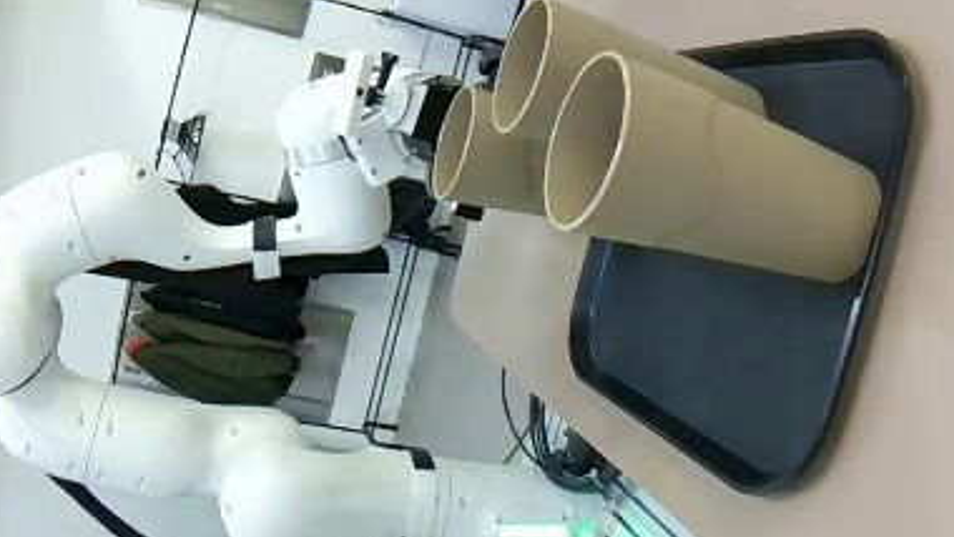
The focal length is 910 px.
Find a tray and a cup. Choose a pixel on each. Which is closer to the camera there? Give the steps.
Tray: at (726, 355), depth: about 55.2 cm
Cup: at (659, 164), depth: about 38.2 cm
Depths: 38.2 < 55.2
Closer to the camera: cup
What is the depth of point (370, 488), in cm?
94.6
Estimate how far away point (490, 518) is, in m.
0.973
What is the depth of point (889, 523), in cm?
39.0
